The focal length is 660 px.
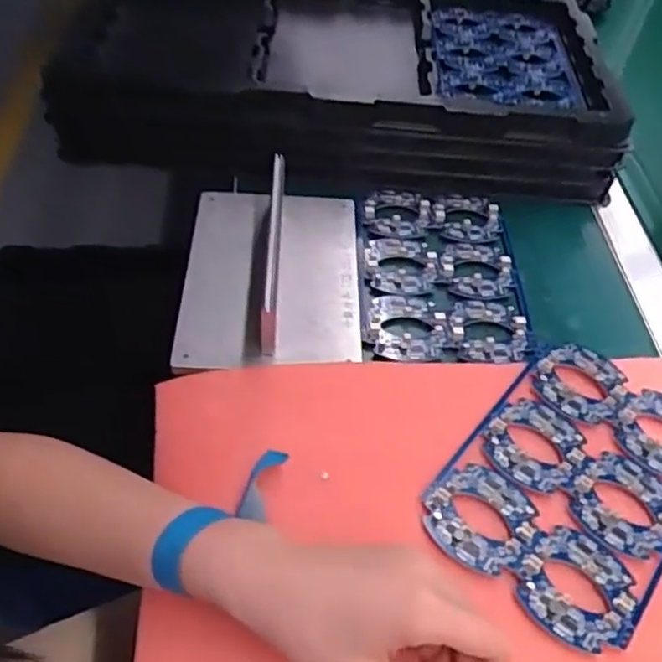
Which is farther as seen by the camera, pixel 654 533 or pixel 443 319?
pixel 443 319

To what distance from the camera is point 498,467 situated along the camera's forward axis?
437 millimetres

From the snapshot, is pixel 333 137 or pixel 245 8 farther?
pixel 245 8

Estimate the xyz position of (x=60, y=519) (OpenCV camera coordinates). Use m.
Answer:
(-0.156, 0.108, 0.381)

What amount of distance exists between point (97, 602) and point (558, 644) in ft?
1.345

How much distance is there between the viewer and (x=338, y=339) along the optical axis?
50.3 cm

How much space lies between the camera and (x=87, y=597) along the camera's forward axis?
1.955 ft

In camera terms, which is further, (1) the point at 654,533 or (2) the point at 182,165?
(2) the point at 182,165

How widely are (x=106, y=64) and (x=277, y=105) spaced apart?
16.8cm

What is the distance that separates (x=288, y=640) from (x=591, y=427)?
0.263 m

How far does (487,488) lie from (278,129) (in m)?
0.360

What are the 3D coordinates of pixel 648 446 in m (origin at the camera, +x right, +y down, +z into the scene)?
(0.218, 0.079, 0.454)

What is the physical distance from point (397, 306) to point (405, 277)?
0.113 feet

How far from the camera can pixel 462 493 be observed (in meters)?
0.423

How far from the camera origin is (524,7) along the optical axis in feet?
2.487

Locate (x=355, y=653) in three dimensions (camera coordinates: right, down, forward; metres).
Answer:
(0.011, 0.148, 0.305)

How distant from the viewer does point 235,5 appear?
2.345 feet

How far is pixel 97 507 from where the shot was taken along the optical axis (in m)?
0.379

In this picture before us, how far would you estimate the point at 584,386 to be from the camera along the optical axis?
19.11 inches

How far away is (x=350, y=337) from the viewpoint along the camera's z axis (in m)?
0.510

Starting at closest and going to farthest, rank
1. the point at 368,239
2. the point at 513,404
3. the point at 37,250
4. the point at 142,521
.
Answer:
the point at 142,521
the point at 513,404
the point at 368,239
the point at 37,250

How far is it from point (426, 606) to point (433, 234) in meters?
0.366

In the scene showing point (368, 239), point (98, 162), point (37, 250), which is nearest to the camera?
point (368, 239)
